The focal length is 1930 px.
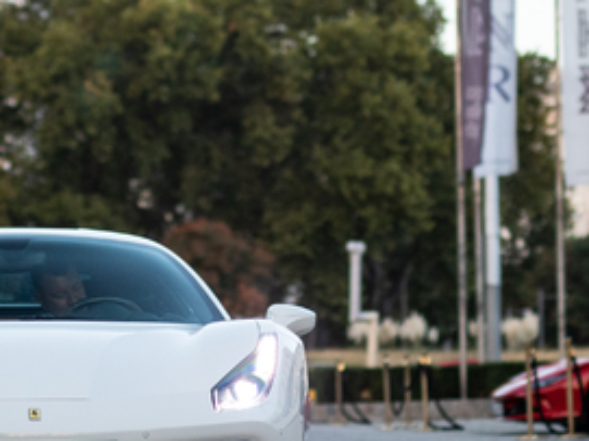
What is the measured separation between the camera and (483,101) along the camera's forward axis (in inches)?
1446

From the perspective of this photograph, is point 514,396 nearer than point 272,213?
Yes

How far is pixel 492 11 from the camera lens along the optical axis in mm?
37547

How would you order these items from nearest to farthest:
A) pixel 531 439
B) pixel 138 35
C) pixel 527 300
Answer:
pixel 531 439
pixel 138 35
pixel 527 300

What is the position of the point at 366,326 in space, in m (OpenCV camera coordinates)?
(1.86, 2.77, 50.53)

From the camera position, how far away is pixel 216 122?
210ft

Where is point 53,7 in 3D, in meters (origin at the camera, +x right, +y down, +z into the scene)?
(-7.77, -6.87, 61.89)

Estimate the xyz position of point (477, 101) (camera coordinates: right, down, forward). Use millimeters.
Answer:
(3438, -2256, 36691)

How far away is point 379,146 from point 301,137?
2.97 metres

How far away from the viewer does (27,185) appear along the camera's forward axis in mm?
61720

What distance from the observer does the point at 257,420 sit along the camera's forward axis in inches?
286

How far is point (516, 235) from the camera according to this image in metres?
72.4

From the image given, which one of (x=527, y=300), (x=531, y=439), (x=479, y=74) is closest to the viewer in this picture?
(x=531, y=439)

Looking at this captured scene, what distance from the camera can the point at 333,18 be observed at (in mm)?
65275

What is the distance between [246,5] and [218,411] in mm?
54364

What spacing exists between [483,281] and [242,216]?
81.4ft

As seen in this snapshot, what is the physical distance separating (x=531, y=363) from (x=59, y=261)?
14.1 meters

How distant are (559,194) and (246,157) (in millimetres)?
18710

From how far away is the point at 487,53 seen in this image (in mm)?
36635

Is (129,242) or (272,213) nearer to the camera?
(129,242)

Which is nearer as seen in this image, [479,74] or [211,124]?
[479,74]

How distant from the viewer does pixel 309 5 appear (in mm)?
65037

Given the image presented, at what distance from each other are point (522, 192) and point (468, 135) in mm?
30706
